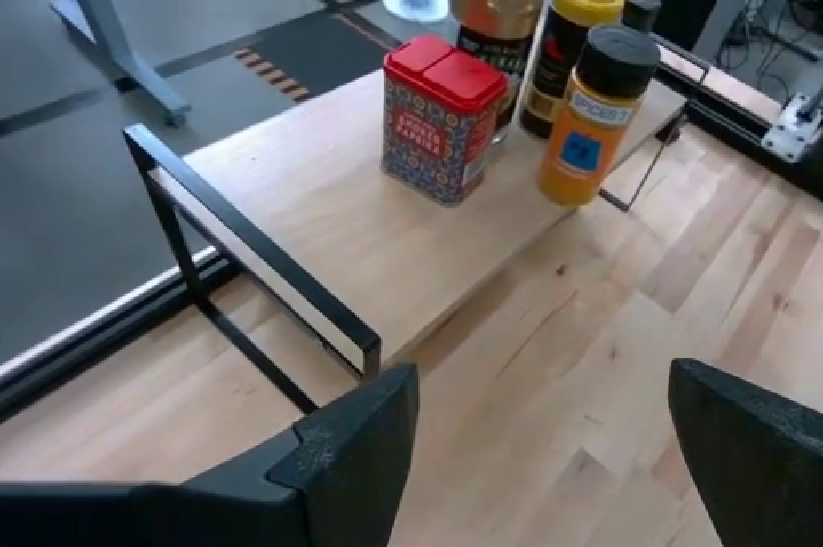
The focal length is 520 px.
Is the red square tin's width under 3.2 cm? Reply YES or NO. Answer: NO
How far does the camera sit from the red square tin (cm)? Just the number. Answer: 28.7
